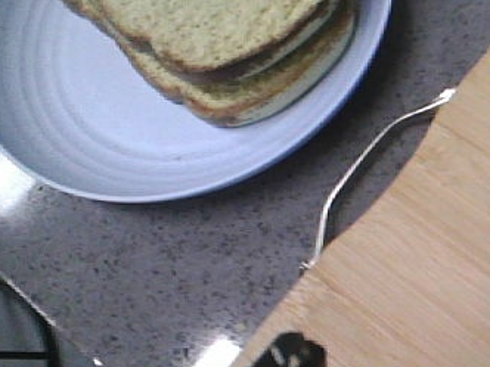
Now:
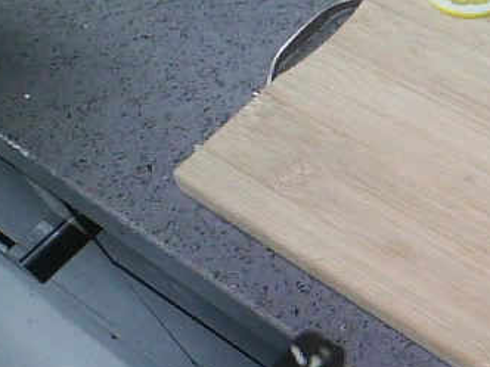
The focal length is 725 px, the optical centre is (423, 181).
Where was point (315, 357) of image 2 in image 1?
on the gripper
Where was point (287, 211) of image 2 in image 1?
out of view
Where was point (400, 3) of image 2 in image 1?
[480, 131]
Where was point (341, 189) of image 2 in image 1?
out of view
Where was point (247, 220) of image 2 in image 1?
out of view
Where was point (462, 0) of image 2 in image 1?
out of view
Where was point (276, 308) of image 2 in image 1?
out of view
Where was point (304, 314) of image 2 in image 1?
out of view
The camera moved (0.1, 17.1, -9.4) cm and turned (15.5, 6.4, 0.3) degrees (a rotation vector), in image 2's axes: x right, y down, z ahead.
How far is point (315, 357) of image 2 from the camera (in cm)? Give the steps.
In image 1: it moves with the camera, so can't triangulate
Depth by eye ≈ 10.1 cm
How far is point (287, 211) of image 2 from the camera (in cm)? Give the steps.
In image 1: out of view, so can't triangulate
Depth by eye ≈ 34.3 cm
